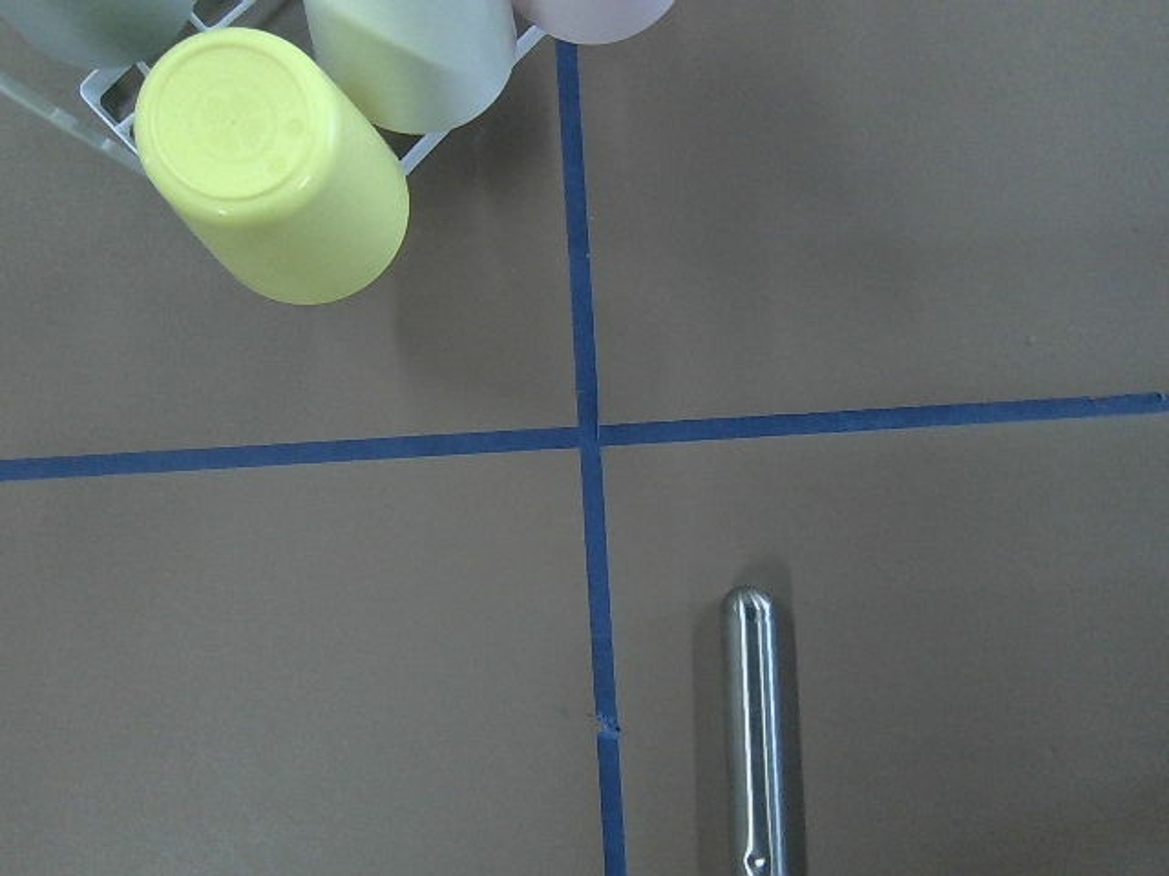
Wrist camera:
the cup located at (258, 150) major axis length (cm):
9.3
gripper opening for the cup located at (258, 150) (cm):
6.0
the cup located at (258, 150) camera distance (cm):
23.6
